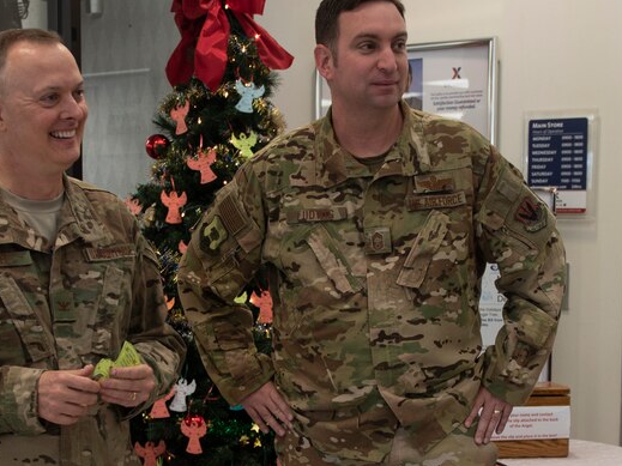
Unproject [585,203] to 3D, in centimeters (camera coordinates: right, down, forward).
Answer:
(99, -11, 314)

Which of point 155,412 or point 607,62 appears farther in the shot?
point 607,62

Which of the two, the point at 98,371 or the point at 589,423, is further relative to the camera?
the point at 589,423

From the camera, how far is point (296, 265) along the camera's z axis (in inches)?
68.9

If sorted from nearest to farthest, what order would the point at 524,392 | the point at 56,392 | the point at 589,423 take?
the point at 56,392, the point at 524,392, the point at 589,423

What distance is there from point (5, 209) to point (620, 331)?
2327 millimetres

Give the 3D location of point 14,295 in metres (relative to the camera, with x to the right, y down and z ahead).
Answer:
(-0.52, 0.11, 1.47)

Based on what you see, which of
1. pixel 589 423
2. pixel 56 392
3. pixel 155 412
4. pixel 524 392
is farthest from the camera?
pixel 589 423

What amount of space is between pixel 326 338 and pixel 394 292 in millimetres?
165

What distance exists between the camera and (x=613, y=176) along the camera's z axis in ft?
10.2

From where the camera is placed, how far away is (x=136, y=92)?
3.75m

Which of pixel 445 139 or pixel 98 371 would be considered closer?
pixel 98 371

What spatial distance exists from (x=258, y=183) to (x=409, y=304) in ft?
1.37

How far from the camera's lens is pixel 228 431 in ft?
8.67

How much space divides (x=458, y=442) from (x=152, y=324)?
0.65 m

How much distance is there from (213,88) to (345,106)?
2.97 ft

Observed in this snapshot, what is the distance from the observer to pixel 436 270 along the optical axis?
1.70 metres

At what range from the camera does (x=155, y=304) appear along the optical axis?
172 cm

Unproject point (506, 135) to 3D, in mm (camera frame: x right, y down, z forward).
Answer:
(745, -371, 3316)

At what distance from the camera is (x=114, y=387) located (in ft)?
4.71

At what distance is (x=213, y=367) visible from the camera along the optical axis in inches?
72.8

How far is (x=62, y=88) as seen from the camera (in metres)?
1.54

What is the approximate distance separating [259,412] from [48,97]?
0.78m
